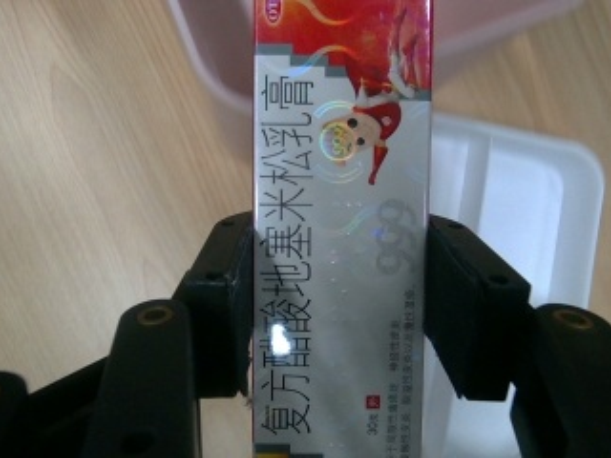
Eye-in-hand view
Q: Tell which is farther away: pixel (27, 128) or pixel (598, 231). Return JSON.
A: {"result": "pixel (598, 231)"}
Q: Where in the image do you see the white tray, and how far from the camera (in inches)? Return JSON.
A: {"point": [522, 180], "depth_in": 11}
